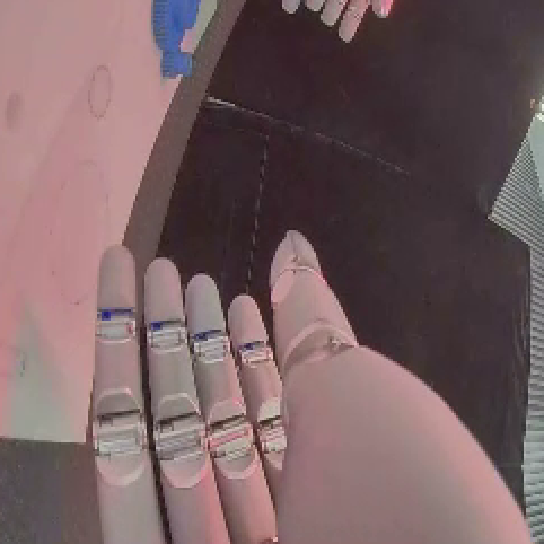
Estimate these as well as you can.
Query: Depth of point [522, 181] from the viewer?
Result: 135 cm
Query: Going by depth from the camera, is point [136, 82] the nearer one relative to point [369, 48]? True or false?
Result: True
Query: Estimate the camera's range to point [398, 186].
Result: 102 cm
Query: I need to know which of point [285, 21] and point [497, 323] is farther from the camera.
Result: Point [497, 323]
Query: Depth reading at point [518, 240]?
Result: 112 cm
